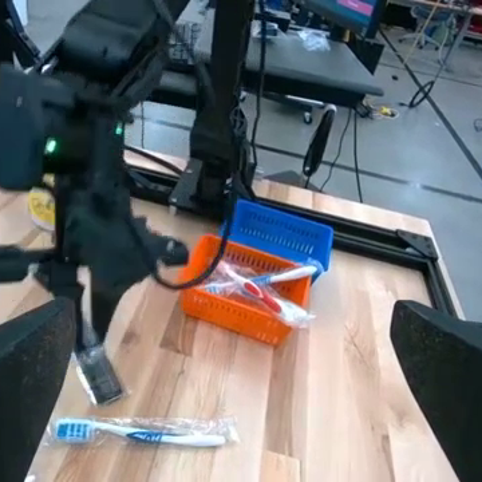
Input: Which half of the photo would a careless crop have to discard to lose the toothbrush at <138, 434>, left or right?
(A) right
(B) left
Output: (B) left
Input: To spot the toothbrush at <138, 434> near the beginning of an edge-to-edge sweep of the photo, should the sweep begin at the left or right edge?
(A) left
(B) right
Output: (A) left
